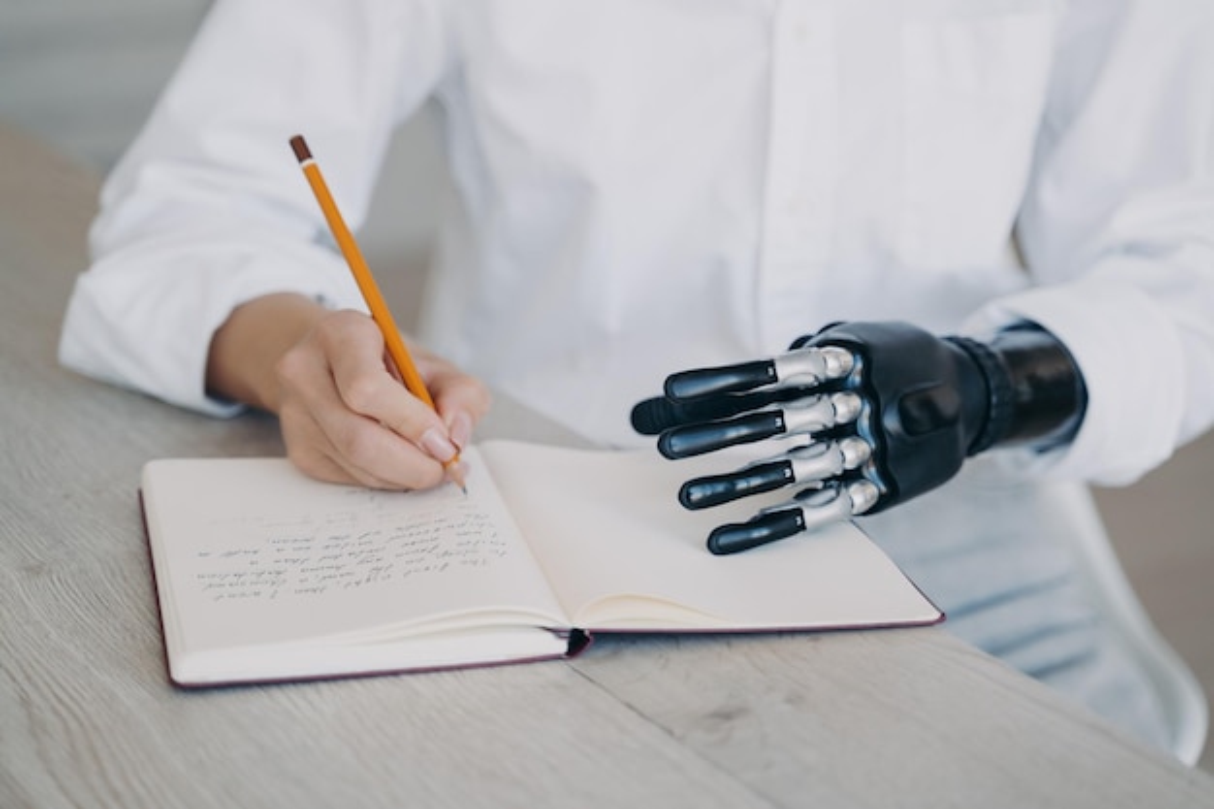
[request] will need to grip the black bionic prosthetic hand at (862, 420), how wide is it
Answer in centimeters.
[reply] around 7.1 cm
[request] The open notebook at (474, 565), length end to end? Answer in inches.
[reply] around 10.3 in
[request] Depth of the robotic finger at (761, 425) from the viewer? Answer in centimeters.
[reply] around 80.7 cm
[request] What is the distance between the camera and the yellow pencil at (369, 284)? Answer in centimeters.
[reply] around 86.9 cm
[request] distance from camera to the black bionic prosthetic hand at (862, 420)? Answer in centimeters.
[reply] around 84.0 cm
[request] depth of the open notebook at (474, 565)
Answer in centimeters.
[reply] around 76.5 cm
